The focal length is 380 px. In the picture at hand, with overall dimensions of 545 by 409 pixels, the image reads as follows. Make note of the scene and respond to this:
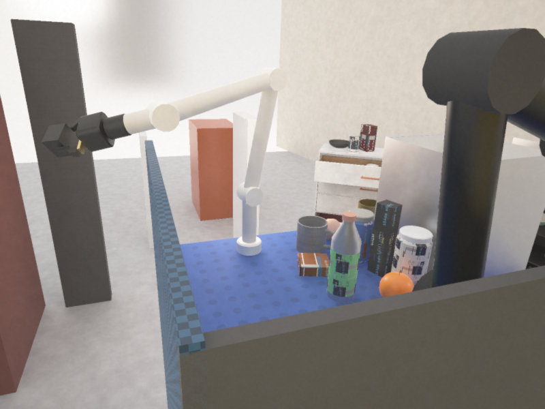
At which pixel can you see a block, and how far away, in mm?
(59, 138), 724 mm

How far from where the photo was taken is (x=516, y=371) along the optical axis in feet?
1.531

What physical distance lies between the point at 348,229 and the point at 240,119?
1716 millimetres

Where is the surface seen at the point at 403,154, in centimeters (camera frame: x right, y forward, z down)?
(33.3, 95.4, -12.7)

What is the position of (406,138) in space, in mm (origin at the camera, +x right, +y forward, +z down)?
(357, 1002, -177)

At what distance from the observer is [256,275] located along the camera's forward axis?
958mm

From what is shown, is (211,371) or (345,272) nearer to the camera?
(211,371)

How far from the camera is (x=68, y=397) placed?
1520mm

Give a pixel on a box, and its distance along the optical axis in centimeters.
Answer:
(313, 264), 96.0 centimeters

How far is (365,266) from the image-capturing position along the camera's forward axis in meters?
1.016

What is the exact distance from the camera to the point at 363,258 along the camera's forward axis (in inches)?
40.19

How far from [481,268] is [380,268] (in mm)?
423

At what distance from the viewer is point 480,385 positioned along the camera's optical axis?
0.450m

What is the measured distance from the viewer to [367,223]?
0.987 m

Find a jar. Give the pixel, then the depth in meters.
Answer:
[412, 252], 0.864 meters

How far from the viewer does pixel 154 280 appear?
2.332m

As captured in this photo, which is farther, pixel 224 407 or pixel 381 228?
pixel 381 228

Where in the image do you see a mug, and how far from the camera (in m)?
(312,235), 1.044 m

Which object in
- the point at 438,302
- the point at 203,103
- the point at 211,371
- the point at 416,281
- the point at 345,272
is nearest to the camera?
the point at 211,371

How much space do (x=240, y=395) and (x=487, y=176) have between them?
1.309 ft

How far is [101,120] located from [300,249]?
61.1cm
